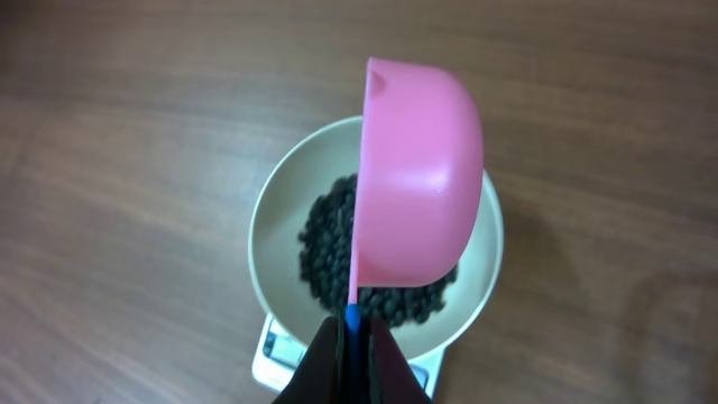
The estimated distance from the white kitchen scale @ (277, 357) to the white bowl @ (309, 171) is 16.5 cm.
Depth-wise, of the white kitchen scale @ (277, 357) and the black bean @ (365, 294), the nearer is the black bean.
